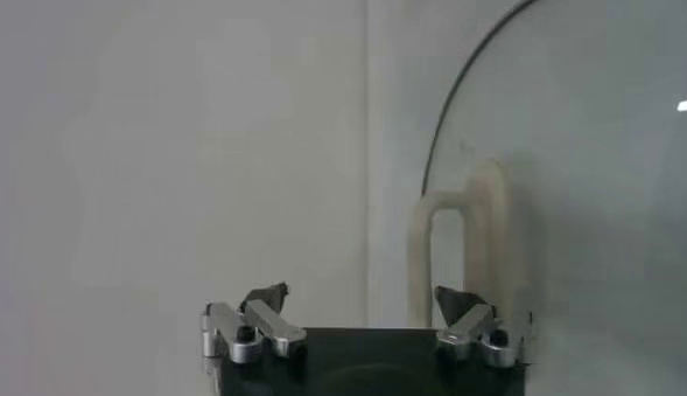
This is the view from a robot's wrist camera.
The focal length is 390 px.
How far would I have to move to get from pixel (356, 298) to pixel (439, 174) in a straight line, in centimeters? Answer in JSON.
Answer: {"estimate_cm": 29.5}
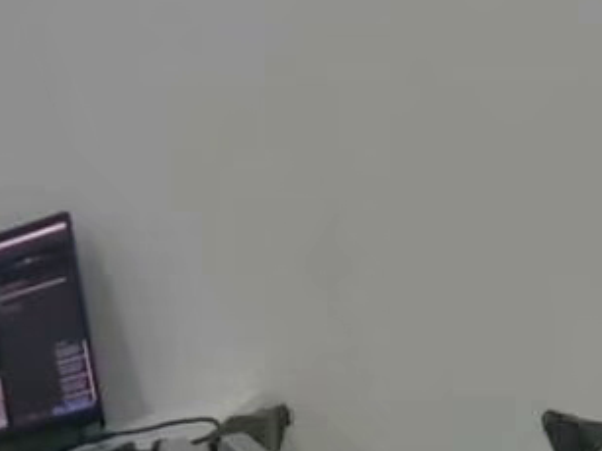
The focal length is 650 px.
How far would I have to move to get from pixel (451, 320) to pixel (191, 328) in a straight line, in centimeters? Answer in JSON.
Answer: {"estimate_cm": 30.7}
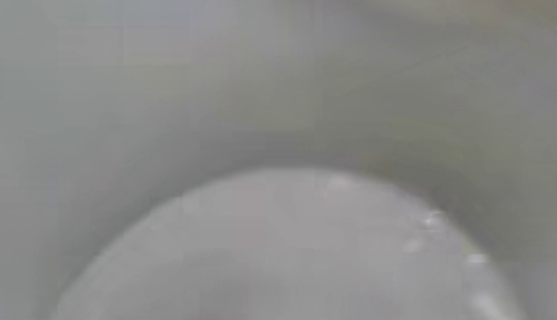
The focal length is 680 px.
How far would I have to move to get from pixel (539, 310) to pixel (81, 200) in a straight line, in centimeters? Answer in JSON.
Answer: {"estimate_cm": 29.7}
